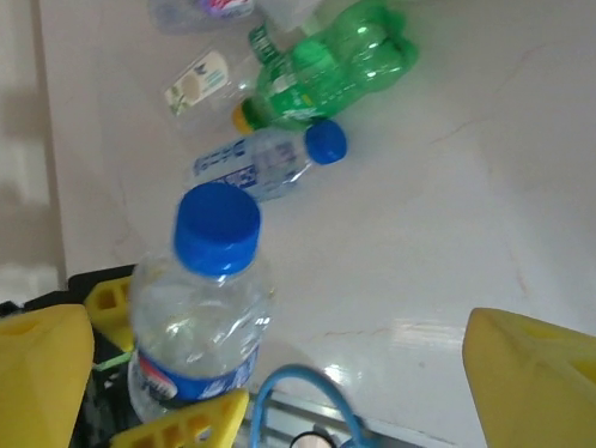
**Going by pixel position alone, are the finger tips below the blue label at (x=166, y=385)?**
nope

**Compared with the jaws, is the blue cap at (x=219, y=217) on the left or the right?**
left

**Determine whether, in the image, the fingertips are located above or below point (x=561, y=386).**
above

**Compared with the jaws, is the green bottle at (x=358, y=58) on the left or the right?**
right

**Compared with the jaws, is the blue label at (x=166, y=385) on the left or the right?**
left

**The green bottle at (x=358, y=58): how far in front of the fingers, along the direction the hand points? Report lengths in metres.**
0.235 metres

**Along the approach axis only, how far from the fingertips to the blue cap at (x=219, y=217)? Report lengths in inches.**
2.5 inches

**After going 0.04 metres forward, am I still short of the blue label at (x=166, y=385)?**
yep

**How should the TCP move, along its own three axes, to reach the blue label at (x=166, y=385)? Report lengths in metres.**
0.045 metres to the left, 0.098 metres down, 0.062 metres forward

